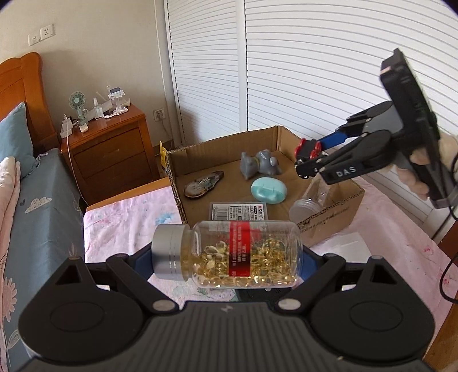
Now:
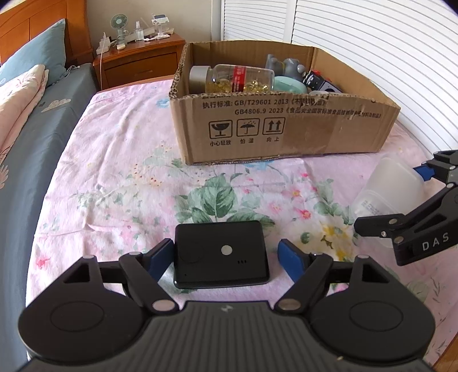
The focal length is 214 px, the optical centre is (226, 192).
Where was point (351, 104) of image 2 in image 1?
[326, 215]
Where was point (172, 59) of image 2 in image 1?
[136, 135]
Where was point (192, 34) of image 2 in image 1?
[148, 102]
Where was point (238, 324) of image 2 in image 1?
on the gripper
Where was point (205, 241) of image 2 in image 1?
hidden
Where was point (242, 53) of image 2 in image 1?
[216, 151]
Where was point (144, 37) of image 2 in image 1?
[103, 114]
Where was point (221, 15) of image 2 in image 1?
[172, 76]
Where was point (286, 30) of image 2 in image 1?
[240, 90]
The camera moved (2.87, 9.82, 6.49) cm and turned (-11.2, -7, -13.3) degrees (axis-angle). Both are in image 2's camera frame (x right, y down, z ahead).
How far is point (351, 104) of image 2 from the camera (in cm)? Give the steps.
In image 1: (326, 215)
Lens distortion: too large to triangulate
Depth by eye ≈ 16.9 cm
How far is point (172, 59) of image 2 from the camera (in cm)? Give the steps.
In image 1: (136, 135)
Lens distortion: too large to triangulate
Depth by eye ≈ 91.4 cm
